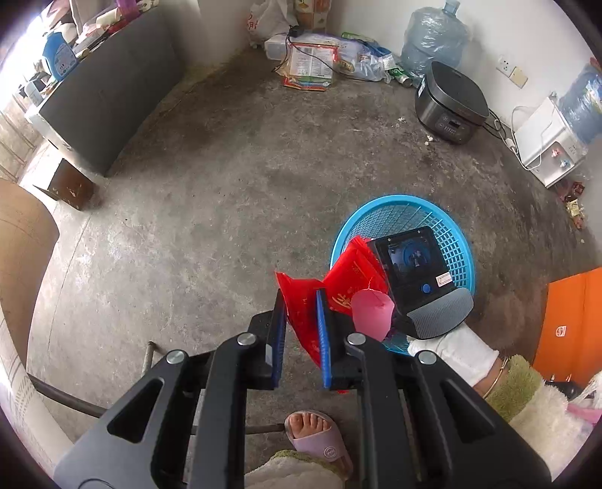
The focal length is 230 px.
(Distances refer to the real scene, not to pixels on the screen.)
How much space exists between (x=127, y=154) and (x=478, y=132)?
1.417m

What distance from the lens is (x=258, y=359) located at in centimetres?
7.2

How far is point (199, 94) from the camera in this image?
70.1 cm

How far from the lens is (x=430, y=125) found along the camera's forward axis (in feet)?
2.079

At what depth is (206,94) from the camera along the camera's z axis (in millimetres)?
701

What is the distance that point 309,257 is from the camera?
0.532 metres

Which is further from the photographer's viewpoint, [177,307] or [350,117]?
[350,117]

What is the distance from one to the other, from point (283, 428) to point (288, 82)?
3.475 feet

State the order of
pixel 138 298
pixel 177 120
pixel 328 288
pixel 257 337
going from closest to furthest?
pixel 257 337, pixel 328 288, pixel 138 298, pixel 177 120

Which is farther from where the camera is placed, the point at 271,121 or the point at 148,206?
the point at 271,121

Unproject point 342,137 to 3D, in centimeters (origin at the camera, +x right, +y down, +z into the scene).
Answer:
(12.0, -30.5, 64.3)

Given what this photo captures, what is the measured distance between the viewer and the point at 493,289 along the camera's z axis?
518 mm

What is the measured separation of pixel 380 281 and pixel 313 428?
452 mm

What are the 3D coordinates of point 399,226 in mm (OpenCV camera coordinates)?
(183, -24, 416)

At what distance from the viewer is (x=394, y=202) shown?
0.346 meters

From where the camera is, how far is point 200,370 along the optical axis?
70 millimetres

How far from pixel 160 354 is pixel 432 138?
1063mm

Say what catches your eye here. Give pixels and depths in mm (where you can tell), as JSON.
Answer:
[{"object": "dark cabinet", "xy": [105, 94]}, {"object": "water jug", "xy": [433, 38]}, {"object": "rice cooker", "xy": [452, 102], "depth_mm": 498}, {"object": "orange box", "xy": [572, 316]}, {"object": "dispenser", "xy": [546, 151]}, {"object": "crumpled red wrapper", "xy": [350, 278], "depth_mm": 146}]
